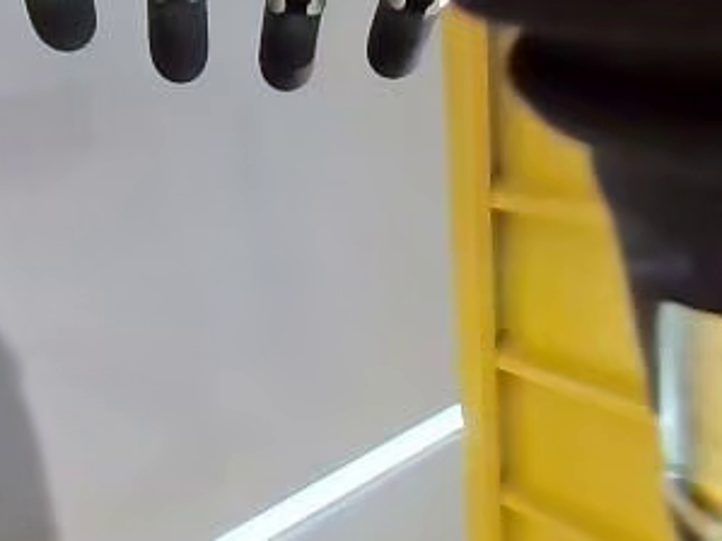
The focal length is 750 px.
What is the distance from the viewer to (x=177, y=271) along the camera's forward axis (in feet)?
2.465

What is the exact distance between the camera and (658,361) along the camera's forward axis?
10.1 cm

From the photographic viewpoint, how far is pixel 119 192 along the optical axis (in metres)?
0.695

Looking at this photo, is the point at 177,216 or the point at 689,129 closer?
the point at 689,129

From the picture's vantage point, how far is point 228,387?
0.823m

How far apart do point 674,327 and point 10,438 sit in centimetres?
70.6

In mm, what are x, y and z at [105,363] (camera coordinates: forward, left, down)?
(721, 255, 93)

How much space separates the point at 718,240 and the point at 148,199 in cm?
68.4

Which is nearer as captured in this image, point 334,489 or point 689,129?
point 689,129

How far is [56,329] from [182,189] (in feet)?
0.607

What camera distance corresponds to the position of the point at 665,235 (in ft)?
0.268

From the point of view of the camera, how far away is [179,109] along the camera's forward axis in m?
0.718

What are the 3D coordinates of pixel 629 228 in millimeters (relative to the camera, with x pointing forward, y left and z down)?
(85, -27, -4)

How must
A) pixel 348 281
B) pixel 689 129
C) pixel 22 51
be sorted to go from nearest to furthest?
pixel 689 129 < pixel 22 51 < pixel 348 281

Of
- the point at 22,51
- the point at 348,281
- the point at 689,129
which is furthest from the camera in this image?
the point at 348,281

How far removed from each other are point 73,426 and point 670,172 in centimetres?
72.8

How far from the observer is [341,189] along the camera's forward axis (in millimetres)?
865

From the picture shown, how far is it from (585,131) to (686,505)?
2.97 inches

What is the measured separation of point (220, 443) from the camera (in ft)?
2.735

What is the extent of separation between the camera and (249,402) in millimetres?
848

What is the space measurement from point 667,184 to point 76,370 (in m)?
0.704

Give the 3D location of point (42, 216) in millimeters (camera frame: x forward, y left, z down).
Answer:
(653, 290, -50)
